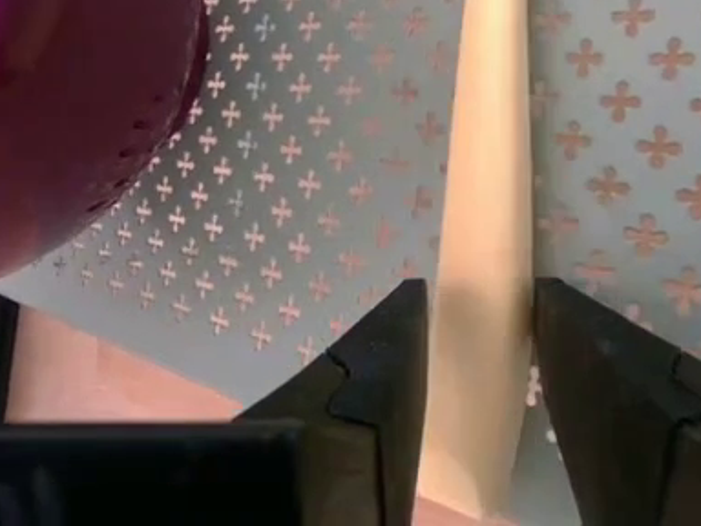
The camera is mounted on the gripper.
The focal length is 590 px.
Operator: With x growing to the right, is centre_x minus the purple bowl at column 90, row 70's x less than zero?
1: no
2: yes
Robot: 1: no
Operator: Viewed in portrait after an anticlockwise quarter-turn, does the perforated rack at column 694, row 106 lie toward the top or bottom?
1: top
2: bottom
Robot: 1: top
